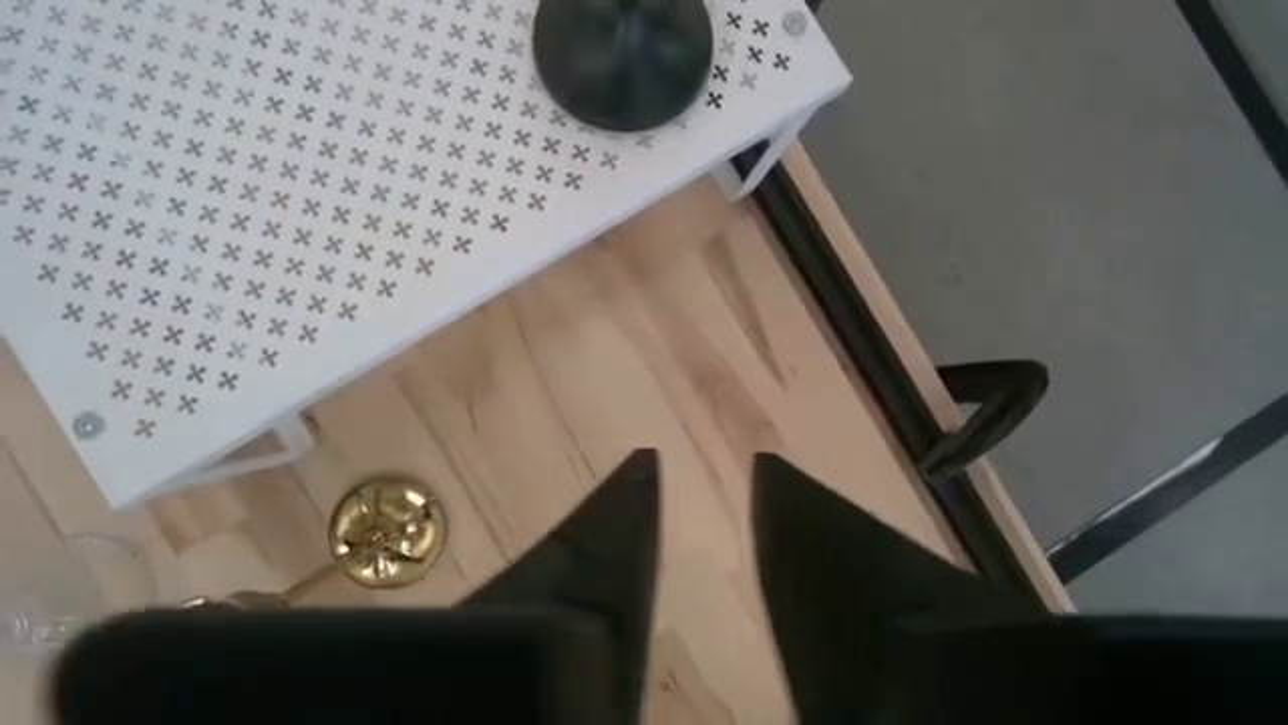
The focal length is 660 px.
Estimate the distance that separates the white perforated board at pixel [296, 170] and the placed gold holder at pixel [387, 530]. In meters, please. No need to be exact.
About 0.22 m.
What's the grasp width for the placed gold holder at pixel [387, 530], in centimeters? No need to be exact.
Around 7 cm, I'd say.
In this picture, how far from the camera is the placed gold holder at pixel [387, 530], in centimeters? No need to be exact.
38 cm from the camera.
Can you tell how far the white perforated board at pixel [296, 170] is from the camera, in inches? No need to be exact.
Around 9 in.
